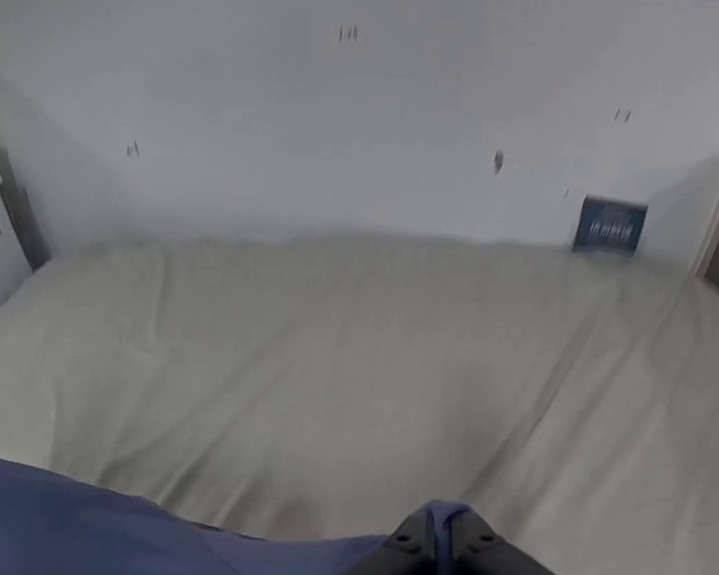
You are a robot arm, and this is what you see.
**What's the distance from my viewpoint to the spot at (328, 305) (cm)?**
~71.2 cm

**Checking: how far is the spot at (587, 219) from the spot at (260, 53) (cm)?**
~87.4 cm

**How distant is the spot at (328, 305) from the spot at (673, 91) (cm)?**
~89.4 cm

